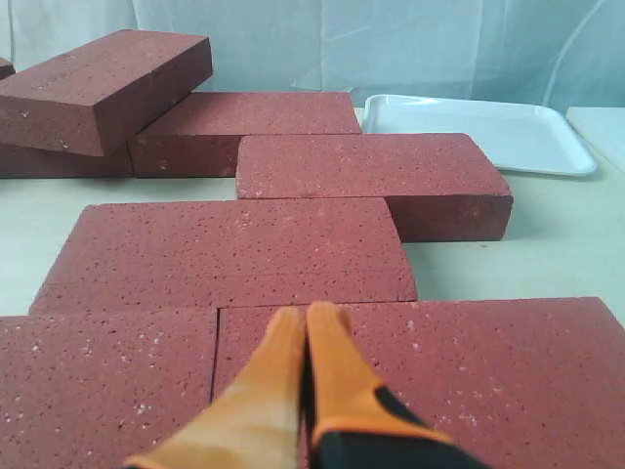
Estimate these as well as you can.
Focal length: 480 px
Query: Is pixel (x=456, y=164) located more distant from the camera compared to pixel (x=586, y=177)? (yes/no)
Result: no
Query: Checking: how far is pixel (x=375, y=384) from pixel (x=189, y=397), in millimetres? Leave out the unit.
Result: 184
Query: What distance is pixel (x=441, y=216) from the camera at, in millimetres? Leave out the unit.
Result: 416
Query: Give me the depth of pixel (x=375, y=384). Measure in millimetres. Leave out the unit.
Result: 82
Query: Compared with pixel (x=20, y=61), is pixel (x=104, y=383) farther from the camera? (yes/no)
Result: no
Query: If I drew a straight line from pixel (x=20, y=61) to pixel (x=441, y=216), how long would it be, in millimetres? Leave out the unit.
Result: 622
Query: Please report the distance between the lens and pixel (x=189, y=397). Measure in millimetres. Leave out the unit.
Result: 240
